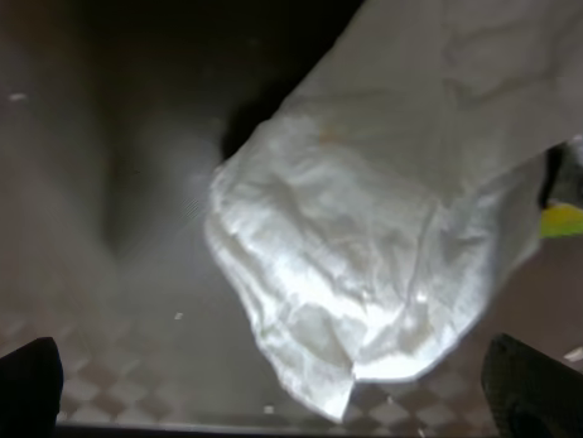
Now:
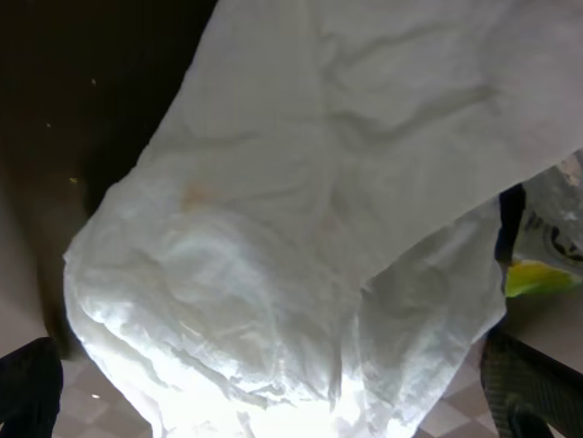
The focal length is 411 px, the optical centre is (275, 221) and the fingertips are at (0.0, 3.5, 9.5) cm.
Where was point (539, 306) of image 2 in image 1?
[564, 245]
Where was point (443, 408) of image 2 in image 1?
[481, 319]
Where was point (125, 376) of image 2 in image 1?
[242, 282]
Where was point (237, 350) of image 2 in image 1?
[346, 254]
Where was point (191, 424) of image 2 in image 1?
[287, 323]
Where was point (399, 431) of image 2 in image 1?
[450, 334]
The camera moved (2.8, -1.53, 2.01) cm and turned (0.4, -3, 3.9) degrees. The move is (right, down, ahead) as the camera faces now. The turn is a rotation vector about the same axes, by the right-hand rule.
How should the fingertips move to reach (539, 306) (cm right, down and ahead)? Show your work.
Same point in image 1: (564, 245)
Lens distortion: small
Corrected for the turn = (564, 245) rotated by (-0.4, 3, -3.9) degrees = (599, 228)
Shift in y = 228 - 306 = -78 px
Pixels from centre = 228 - 221 = 7 px
Depth = (focal length × move down - pixels from centre × move ahead) / shift = (411 × (-1.53) - 7 × 2.01) / (-78) = (-628.83 - 14.07) / (-78) = -642.9 / (-78) = 8.2 cm
Right of the camera = (x - centre x) × depth / focal length = (539 - 275) × 8.2 / 411 = 5.3 cm
Down from the camera = (y - centre y) × depth / focal length = (306 - 221) × 8.2 / 411 = 1.7 cm
From the fingertips = (right, down, depth) - fingertips = (5.3, 1.7, 8.2) - (0.0, 3.5, 9.5) = (5.3, -1.8, -1.3) cm
Would closing now pinch that exact spot? no
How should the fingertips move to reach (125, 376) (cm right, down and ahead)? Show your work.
Same point in image 1: (242, 282)
Lens distortion: small
Corrected for the turn = (242, 282) rotated by (-0.4, 3, -3.9) degrees = (268, 286)
Shift in x = 268 - 125 = 143 px
Pixels from centre = 268 - 275 = -7 px
Depth = (focal length × move right - pixels from centre × move ahead) / shift = (411 × 2.8 - (-7) × 2.01) / 143 = (1150.8 - (-14.07)) / 143 = 1164.87 / 143 = 8.1 cm
Right of the camera = (x - centre x) × depth / focal length = (125 - 275) × 8.1 / 411 = -3.0 cm
Down from the camera = (y - centre y) × depth / focal length = (376 - 221) × 8.1 / 411 = 3.1 cm
From the fingertips = (right, down, depth) - fingertips = (-3.0, 3.1, 8.1) - (0.0, 3.5, 9.5) = (-3.0, -0.4, -1.4) cm
Would closing now pinch that exact spot? maybe
